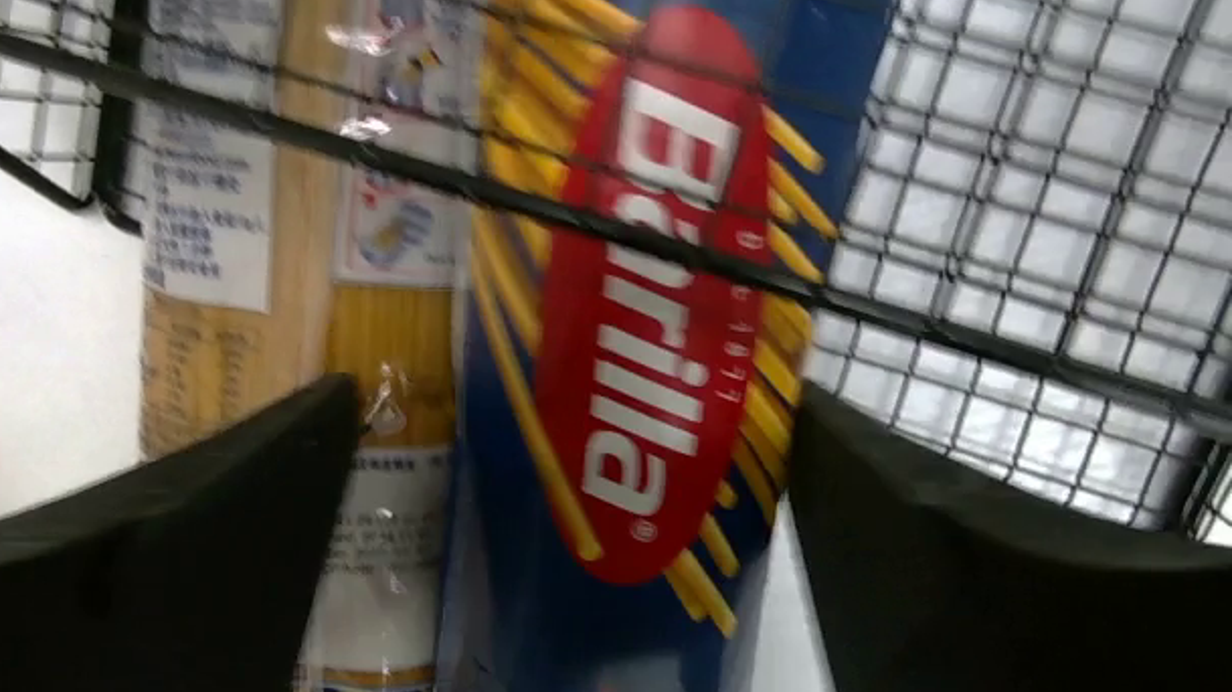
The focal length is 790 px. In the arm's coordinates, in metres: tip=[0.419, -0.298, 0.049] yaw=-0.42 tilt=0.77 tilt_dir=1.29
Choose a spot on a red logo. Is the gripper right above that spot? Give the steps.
Red logo: pixel (646, 363)
Where the gripper would land: (559, 388)
Offset right in the image ≈ 0.018 m
Offset up in the image ≈ 0.011 m
Image right, in the arm's axes = (cos(yaw), sin(yaw)) = (cos(-0.42), sin(-0.42)) = (0.913, -0.408)
Image up, in the arm's axes = (-sin(yaw), cos(yaw)) = (0.408, 0.913)
Move = offset right · image right + offset up · image up = 0.018 · (0.913, -0.408) + 0.011 · (0.408, 0.913) = (0.021, 0.003) m
Goal = tip + move = (0.419, -0.298) + (0.021, 0.003) = (0.440, -0.295) m
Length of the move = √(0.021² + 0.003²) = 0.021 m
Lined up (within 0.02 m)? 0.021 ≥ 0.02, so no
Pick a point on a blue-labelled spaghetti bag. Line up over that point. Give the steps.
Blue-labelled spaghetti bag: pixel (686, 29)
Where the gripper would land: (559, 388)
Offset right in the image ≈ 0.024 m
Offset up in the image ≈ 0.060 m
Image right, in the arm's axes = (cos(yaw), sin(yaw)) = (cos(-0.42), sin(-0.42)) = (0.913, -0.408)
Image up, in the arm's axes = (-sin(yaw), cos(yaw)) = (0.408, 0.913)
Move = offset right · image right + offset up · image up = 0.024 · (0.913, -0.408) + 0.060 · (0.408, 0.913) = (0.046, 0.045) m
Goal = tip + move = (0.419, -0.298) + (0.046, 0.045) = (0.465, -0.253) m
Length of the move = √(0.046² + 0.045²) = 0.064 m
Already lined up (within 0.02 m)? 0.064 ≥ 0.02, so no
